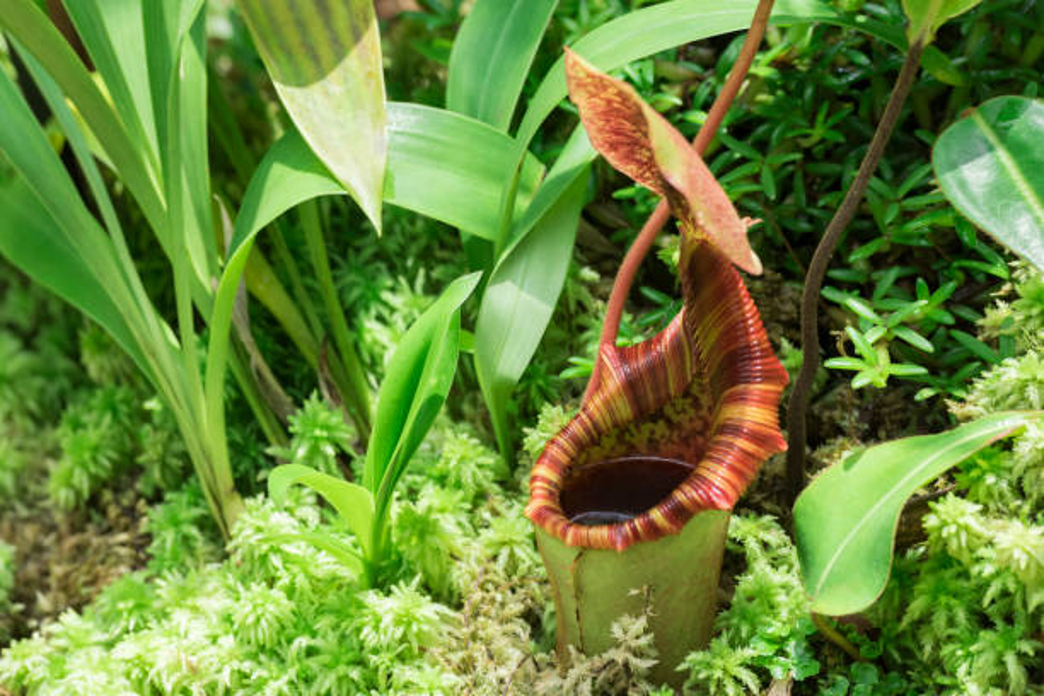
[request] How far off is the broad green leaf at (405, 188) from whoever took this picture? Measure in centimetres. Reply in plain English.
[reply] 52.7 centimetres from the camera.
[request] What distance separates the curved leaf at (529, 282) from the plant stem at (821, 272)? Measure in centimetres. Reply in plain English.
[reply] Roughly 12.3 centimetres in a straight line.
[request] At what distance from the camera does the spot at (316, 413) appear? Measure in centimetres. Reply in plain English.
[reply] 57.7 centimetres, roughly.
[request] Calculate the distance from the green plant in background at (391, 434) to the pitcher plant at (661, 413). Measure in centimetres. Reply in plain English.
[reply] My estimate is 9.2 centimetres.
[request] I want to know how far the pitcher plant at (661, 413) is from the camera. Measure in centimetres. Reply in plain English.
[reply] Depth: 48.4 centimetres.
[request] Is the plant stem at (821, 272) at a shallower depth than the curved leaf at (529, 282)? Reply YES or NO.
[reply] YES
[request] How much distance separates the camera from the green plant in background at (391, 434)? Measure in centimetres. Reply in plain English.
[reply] The green plant in background at (391, 434) sits about 50.6 centimetres away.
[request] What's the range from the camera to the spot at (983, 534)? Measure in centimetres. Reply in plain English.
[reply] Close to 46.3 centimetres.
